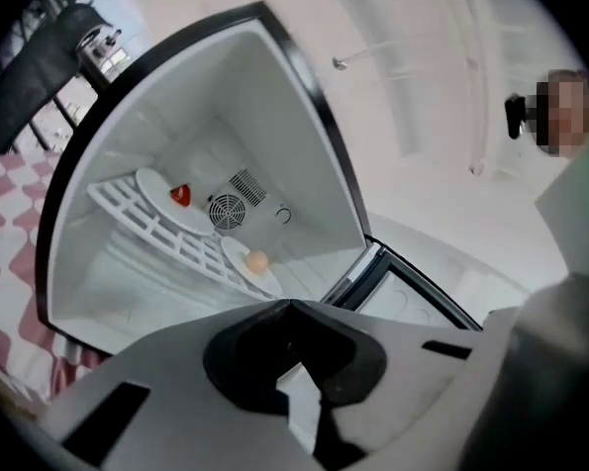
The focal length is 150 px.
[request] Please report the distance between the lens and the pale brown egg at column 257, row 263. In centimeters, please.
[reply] 26.4 centimetres
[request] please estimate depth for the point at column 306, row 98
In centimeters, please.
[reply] 10.6 centimetres
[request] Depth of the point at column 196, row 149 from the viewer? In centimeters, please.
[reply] 22.6 centimetres
